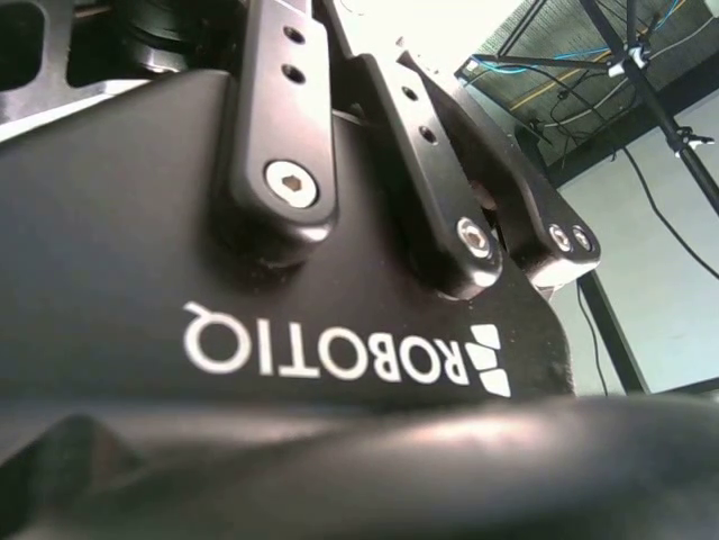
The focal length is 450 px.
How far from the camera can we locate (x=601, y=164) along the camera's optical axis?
136.6cm

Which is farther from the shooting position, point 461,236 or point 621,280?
point 621,280

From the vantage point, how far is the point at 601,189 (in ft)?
4.461

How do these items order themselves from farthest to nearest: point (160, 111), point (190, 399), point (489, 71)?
point (489, 71)
point (160, 111)
point (190, 399)

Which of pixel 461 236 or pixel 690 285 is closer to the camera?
pixel 461 236

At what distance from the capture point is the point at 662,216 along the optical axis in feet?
4.087

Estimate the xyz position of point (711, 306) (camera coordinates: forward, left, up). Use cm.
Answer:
(116.5, -93.9, -10.1)

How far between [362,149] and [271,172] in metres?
0.039

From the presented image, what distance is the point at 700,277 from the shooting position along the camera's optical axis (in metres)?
1.187

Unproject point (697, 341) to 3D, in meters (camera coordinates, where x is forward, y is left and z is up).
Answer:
(1.176, -0.909, -0.195)

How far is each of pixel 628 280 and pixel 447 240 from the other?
142.7cm

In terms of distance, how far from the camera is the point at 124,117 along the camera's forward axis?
0.080m

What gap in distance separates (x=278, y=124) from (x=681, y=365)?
1.448m

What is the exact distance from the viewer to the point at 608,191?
4.423 ft

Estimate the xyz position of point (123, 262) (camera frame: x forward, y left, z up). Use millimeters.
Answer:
(66, 35, 1)

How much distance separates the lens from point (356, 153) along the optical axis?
0.109m

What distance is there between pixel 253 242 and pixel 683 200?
147.7 centimetres

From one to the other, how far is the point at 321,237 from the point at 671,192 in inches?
57.97

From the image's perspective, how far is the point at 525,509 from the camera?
0.063 metres

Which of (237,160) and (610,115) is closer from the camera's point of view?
(237,160)

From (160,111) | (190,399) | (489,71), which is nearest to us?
(190,399)

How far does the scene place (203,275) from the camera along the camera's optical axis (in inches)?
2.82

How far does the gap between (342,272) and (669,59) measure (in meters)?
1.505
